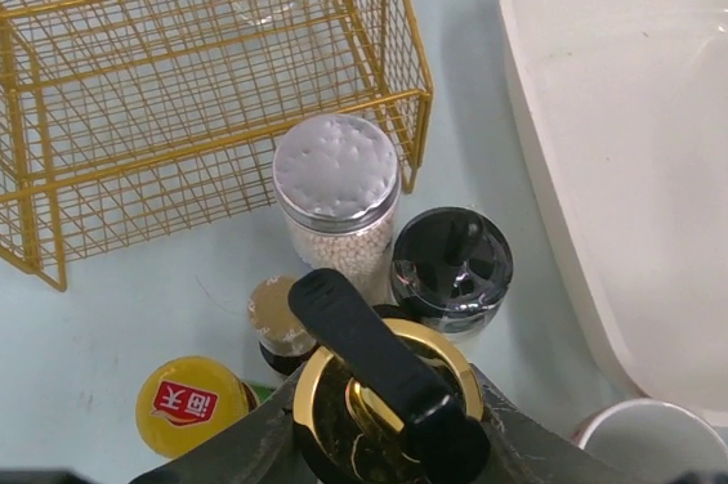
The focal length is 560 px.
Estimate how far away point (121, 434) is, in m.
0.350
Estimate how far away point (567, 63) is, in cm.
45.5
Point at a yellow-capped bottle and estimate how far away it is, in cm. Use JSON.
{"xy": [190, 403], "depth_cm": 17.2}
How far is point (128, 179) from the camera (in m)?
0.424
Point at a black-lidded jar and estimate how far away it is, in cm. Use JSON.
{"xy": [451, 264], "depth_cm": 27.3}
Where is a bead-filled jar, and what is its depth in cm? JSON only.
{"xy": [335, 193], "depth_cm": 24.4}
